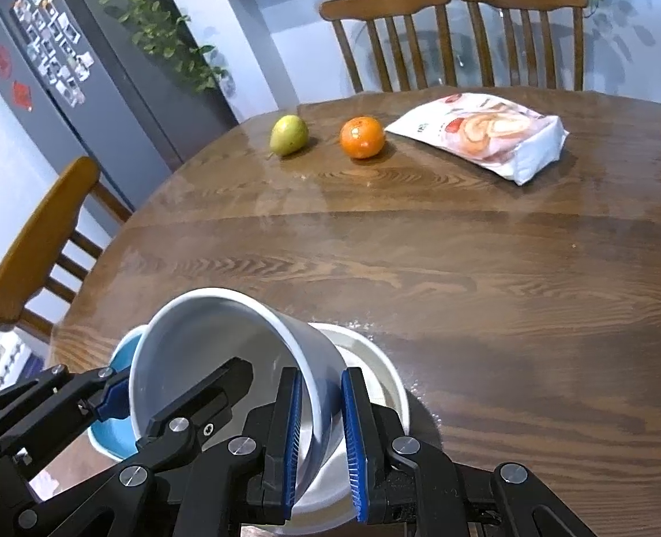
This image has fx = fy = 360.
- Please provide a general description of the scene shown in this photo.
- The photo shows a wooden table surrounded by wooden chairs, with fruit and a printed packet resting on its far side. In the foreground, a black gripper with blue ridged finger pads is at the rim of a tilted white container, above other dishes. A grey appliance decorated with small pictures and a trailing green plant can be seen in the background.
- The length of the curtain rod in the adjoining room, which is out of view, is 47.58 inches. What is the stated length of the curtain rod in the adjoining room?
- The stated length of the curtain rod is 47.58 inches.
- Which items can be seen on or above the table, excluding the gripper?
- A green fruit, an orange fruit, a printed white packet, a tilted white container, a white dish and a blue dish can be seen.
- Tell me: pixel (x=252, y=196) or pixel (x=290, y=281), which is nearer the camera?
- pixel (x=290, y=281)
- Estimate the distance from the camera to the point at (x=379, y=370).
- 20.9 cm
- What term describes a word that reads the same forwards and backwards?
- A palindrome
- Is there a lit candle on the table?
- No, there is no lit candle on the table.
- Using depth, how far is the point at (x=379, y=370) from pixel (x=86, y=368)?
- 38.4 cm
